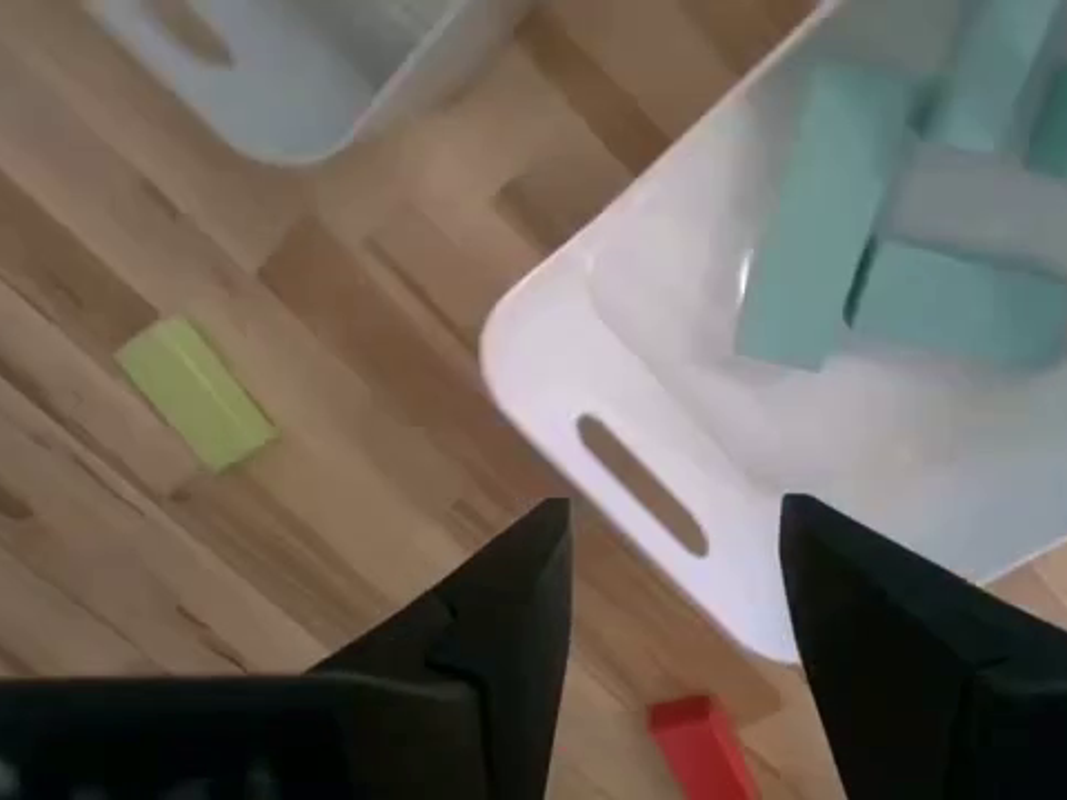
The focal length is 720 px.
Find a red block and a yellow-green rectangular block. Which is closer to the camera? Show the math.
Red block: pixel (687, 723), depth ≈ 32.2 cm
Yellow-green rectangular block: pixel (170, 363), depth ≈ 28.3 cm
Comparison: 28.3 < 32.2
Closer: yellow-green rectangular block
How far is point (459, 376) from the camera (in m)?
0.282
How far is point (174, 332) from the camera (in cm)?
28.1
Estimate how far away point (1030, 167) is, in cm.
21.3
